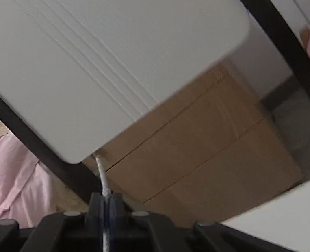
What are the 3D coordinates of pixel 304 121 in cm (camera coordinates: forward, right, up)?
(97.6, 53.1, 1.7)

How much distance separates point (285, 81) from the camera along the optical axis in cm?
110.0

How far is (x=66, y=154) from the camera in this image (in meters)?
0.39

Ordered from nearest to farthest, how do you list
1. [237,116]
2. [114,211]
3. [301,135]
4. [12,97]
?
[114,211], [12,97], [237,116], [301,135]

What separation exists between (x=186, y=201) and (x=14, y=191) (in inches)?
17.88

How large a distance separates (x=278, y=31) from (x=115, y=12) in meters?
0.15

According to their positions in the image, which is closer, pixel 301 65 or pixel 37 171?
pixel 301 65

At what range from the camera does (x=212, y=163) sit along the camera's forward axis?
73.6 cm

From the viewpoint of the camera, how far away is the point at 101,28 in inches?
11.24

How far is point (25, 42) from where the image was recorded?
311 mm

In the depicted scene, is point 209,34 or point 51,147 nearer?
point 209,34

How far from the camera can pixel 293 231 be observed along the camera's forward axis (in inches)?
11.43

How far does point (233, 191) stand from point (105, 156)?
35.0 centimetres

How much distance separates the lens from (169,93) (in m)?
0.31

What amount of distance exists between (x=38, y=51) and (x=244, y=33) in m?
0.22

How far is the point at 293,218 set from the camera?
303 mm

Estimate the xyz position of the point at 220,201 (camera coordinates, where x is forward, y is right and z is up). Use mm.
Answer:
(800, 184, -203)
